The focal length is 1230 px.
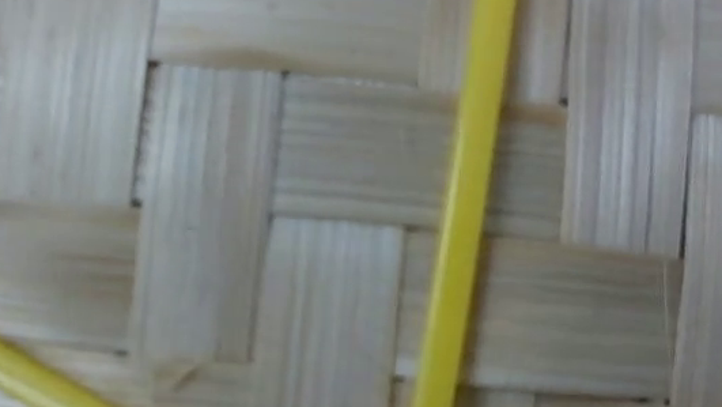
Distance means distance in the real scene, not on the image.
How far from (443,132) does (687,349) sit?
34 mm

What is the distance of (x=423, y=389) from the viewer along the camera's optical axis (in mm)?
125

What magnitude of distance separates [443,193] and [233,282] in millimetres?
24

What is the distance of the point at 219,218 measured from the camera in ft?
0.42

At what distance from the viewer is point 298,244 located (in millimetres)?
127

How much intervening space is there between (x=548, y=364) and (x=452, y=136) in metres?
0.03

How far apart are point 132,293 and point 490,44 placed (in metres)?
0.04

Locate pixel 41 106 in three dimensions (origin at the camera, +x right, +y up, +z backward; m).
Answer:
(-0.033, 0.010, -0.126)

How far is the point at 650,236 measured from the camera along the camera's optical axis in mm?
127

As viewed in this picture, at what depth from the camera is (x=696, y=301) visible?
12.6cm

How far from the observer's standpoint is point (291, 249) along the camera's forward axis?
127 mm

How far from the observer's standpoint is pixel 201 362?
127 mm

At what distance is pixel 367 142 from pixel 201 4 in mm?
22

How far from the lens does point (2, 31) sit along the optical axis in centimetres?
12.6

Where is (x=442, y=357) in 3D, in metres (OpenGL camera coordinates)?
(0.008, -0.016, -0.125)

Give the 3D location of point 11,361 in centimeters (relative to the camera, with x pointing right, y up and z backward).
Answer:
(-3.6, -1.6, -12.6)

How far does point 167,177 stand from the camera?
0.415 feet
